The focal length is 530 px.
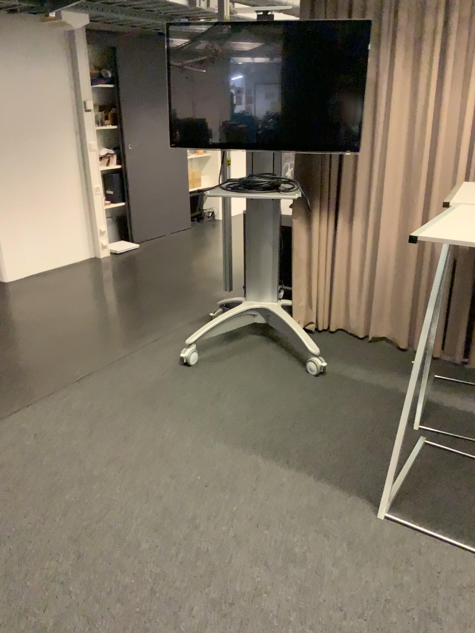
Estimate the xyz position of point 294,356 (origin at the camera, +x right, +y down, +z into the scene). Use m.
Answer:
(0.36, 0.29, 3.31)

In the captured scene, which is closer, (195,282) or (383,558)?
(383,558)

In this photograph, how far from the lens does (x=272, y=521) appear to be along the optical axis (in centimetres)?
199

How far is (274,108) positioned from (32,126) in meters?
2.83

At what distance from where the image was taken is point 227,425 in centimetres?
259

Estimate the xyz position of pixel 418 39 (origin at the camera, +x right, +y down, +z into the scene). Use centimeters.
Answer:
(97, -144, 282)

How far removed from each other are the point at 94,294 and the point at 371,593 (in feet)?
11.0

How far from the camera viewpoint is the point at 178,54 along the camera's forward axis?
9.51 ft

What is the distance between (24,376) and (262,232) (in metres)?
1.67

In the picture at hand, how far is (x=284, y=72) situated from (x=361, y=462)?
2.02 metres

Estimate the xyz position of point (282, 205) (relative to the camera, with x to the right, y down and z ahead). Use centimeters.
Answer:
(26, -59, 296)

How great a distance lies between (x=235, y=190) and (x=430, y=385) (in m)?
1.54

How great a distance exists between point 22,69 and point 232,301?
2.80m

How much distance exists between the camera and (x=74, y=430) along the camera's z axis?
101 inches

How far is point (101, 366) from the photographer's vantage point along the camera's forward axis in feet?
10.5

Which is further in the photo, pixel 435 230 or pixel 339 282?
pixel 339 282

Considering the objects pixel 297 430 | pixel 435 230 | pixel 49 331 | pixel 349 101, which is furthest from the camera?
pixel 49 331

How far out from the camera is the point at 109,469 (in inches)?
89.8

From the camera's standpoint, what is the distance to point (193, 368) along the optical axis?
10.3 feet

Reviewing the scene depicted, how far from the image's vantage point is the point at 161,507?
207 centimetres

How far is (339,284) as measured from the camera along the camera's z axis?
3.49 meters

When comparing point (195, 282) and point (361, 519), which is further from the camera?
point (195, 282)

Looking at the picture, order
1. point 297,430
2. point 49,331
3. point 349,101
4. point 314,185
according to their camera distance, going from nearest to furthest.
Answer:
point 297,430, point 349,101, point 314,185, point 49,331
